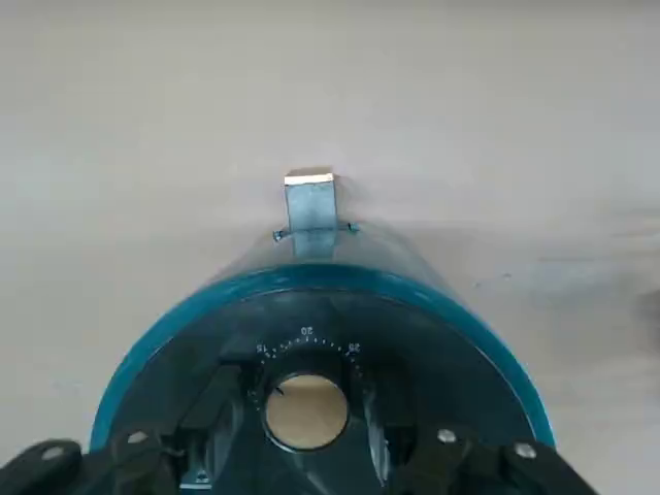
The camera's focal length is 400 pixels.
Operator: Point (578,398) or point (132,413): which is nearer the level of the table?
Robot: point (578,398)
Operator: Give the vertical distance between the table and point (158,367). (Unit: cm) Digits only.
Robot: 26.0
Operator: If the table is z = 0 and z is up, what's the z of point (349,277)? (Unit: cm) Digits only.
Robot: 25.9
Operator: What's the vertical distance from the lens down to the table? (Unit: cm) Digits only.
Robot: 41.8
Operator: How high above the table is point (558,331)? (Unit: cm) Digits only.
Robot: 0.0
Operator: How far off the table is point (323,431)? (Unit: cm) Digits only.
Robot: 28.0
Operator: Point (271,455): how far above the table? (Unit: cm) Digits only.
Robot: 26.2
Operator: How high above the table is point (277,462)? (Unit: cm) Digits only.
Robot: 26.2
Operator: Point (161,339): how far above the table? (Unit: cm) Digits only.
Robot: 25.9
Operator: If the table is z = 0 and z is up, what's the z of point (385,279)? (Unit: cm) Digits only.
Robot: 25.7
